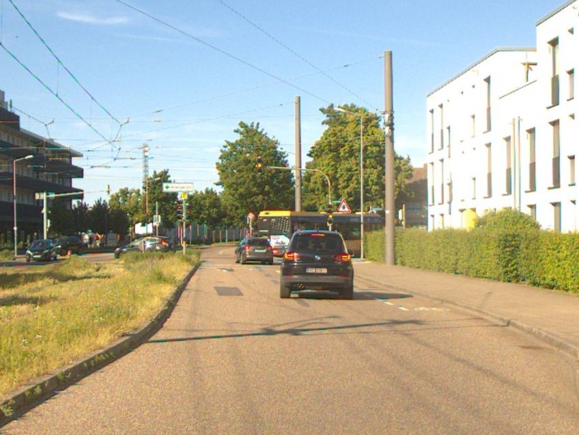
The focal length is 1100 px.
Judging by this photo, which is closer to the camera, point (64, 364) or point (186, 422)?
point (186, 422)

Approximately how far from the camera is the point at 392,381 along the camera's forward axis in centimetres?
1182

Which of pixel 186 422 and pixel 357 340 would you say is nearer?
pixel 186 422

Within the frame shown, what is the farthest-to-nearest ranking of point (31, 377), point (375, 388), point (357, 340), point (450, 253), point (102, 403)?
point (450, 253) → point (357, 340) → point (375, 388) → point (31, 377) → point (102, 403)

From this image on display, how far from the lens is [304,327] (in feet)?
60.5

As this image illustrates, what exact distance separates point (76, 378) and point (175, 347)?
328cm

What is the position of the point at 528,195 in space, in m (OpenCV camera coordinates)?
(9.50, -0.85, 43.74)

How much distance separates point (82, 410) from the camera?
31.1 ft

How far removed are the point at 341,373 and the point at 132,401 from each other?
3046 millimetres

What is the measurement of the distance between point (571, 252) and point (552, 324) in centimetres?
954

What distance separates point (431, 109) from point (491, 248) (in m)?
28.5

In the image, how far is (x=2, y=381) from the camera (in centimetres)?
1020

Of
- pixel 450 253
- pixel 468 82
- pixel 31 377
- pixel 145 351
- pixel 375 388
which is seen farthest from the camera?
pixel 468 82

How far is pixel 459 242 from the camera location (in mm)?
39598

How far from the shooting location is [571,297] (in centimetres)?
2496

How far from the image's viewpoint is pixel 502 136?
47489 millimetres

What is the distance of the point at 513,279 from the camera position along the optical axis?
33591 millimetres

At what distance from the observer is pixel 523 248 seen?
31.5m

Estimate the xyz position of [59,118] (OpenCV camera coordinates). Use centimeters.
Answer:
(-1109, -452, 5315)

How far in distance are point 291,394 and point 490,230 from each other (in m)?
26.3

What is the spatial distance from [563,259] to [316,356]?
15651mm

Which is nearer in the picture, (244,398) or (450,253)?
(244,398)

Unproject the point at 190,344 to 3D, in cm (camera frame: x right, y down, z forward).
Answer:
(-137, 169, 1538)
